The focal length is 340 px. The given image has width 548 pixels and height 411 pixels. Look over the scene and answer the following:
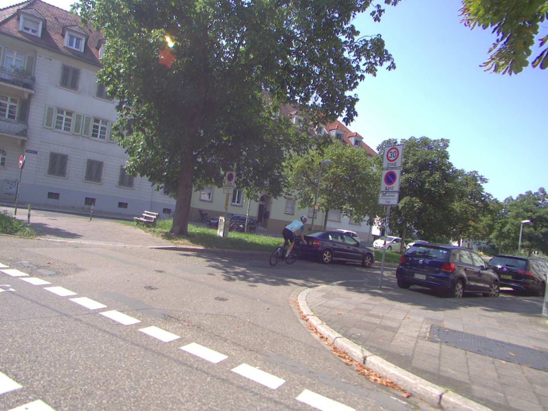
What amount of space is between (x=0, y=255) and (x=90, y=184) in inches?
857

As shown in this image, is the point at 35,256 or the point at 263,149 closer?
the point at 35,256

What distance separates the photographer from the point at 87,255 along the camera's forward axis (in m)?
8.16

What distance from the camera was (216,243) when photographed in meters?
14.1

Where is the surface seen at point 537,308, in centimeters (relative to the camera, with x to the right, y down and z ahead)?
(662, 251, 881)

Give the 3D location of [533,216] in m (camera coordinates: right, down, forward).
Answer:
(29.85, 1.25, 40.65)

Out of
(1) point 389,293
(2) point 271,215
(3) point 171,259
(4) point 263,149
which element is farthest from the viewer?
(2) point 271,215

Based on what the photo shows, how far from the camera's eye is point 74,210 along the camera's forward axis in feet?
78.8

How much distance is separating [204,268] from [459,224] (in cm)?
2445

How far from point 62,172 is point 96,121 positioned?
6.35 meters

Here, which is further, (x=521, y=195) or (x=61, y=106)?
(x=521, y=195)

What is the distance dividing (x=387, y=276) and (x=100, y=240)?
10.4m

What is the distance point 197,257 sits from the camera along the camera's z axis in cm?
1075

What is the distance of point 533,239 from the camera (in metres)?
41.0

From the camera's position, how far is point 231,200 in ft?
113

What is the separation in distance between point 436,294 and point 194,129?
10137 mm

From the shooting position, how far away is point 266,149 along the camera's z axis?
17.7m

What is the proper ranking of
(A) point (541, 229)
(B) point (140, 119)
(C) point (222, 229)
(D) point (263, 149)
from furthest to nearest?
1. (A) point (541, 229)
2. (C) point (222, 229)
3. (D) point (263, 149)
4. (B) point (140, 119)

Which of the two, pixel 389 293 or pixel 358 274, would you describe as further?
pixel 358 274

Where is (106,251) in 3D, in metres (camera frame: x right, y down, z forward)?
(-4.75, 1.26, 9.29)

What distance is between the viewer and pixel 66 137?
83.4 ft

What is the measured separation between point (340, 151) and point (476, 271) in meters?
11.7

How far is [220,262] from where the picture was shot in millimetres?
10115
